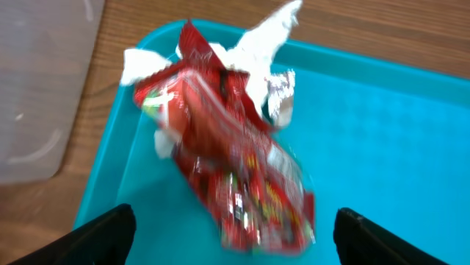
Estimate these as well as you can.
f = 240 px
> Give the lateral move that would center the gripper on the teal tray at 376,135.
Maybe 109 mm to the right.
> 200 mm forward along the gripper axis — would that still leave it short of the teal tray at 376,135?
no
